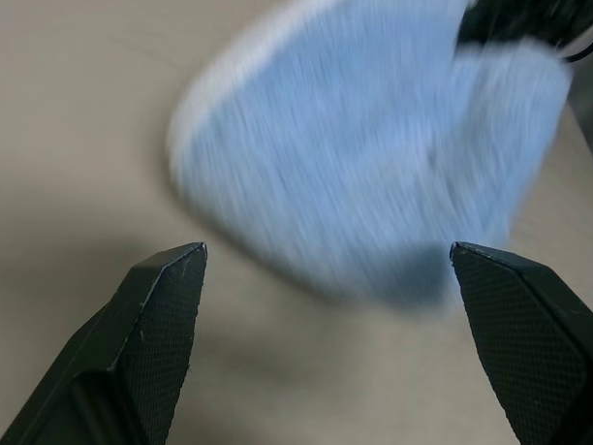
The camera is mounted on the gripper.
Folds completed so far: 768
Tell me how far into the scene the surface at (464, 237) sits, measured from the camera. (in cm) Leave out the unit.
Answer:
11.1
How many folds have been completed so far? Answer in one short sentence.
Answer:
So far, 768 folds have been completed.
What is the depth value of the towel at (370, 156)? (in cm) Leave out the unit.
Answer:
12.6
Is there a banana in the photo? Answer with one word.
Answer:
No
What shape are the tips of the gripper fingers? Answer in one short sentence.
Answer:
The tips of the gripper fingers are angular and wedge-shaped.
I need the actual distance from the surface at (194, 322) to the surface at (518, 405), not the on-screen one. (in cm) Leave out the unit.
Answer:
7.1
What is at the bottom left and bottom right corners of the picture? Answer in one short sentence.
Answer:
They are the black fingers of a gripper.
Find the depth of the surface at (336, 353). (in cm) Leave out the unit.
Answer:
12.6
